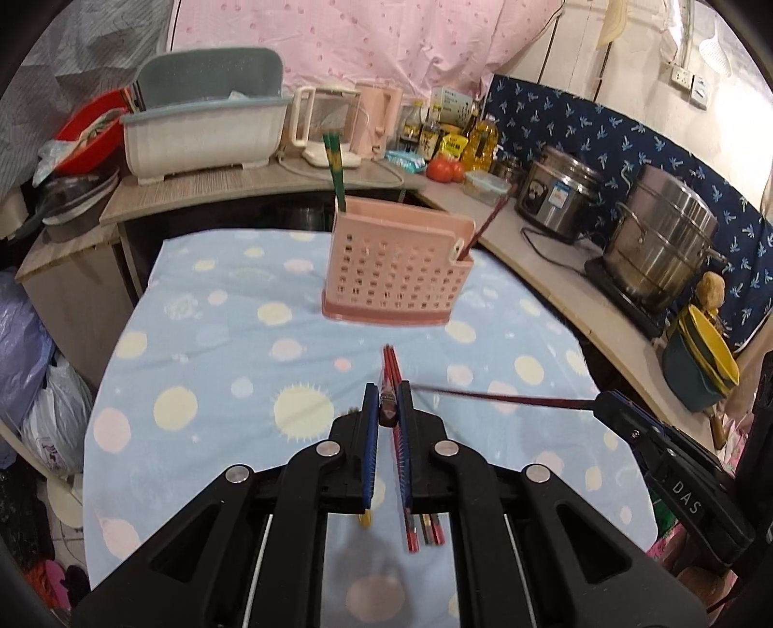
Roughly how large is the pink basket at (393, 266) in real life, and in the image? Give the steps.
Physical size ~ 15.8 cm
Edges: (390, 324), (408, 207)
Size in pixels = sqrt((408 - 390)**2 + (324 - 207)**2) = 118 px
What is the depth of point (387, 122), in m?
0.738
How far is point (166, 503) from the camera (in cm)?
16.6
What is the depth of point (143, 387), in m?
0.235
